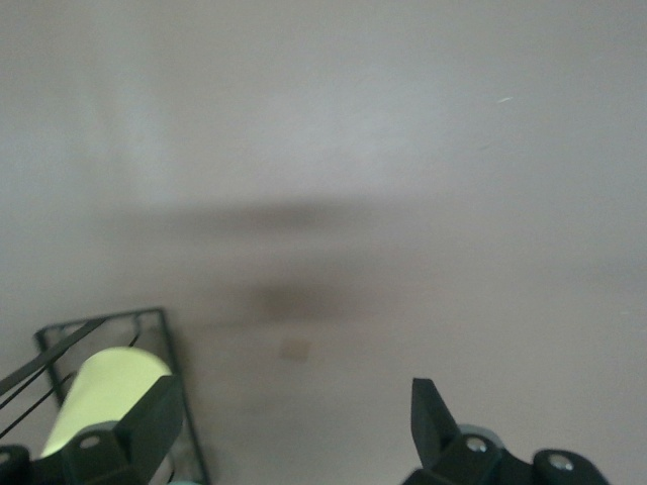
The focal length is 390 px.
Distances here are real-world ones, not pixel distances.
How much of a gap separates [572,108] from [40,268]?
54.7cm

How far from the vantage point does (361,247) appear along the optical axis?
0.39 meters

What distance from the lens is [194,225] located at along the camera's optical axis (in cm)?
38.6

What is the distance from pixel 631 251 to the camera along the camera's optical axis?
400 mm

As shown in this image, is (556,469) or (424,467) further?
(424,467)

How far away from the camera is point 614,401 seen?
0.43m

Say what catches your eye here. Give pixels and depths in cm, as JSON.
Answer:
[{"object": "yellow cup", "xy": [106, 390], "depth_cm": 29.5}]

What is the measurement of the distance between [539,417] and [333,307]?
0.27 m

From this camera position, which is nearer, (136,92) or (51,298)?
(136,92)

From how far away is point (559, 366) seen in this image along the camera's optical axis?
1.381 ft

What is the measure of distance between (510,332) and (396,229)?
167 millimetres

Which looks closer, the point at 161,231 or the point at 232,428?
the point at 161,231

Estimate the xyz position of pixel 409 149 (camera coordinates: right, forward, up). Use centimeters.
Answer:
(8.1, 37.7, 9.2)

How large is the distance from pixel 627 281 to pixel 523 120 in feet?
0.67

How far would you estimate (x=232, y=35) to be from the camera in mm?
356

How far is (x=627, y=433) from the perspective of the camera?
43.7cm

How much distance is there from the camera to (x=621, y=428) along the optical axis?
43.6cm

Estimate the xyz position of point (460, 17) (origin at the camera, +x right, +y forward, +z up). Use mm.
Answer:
(124, 357, 209)
